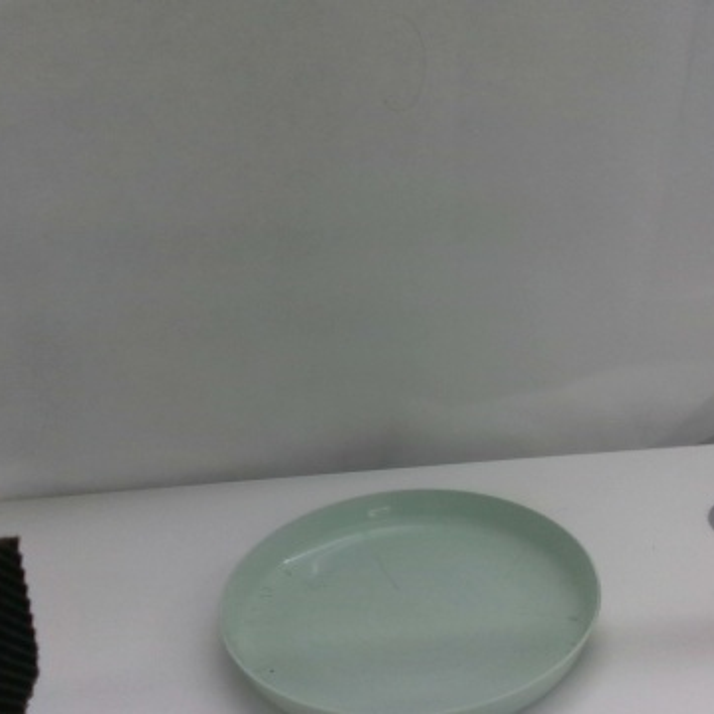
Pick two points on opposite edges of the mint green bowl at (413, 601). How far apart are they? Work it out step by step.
Physical size ≈ 18.4 cm
Opposite edges: (223, 601), (597, 601)
Apparent size = 597 − 223 = 374 px
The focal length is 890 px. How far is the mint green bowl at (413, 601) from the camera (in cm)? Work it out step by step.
Distance from the camera = focal length × physical size / apparent size = 890 × 18.4 / 374 = 43.8 cm
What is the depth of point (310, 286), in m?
0.583
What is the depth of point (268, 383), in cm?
60.4
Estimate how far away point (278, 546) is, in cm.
49.3
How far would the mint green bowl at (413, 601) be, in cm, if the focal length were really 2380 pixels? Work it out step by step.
Distance from the camera = focal length × physical size / apparent size = 2380 × 18.4 / 374 = 117.1 cm
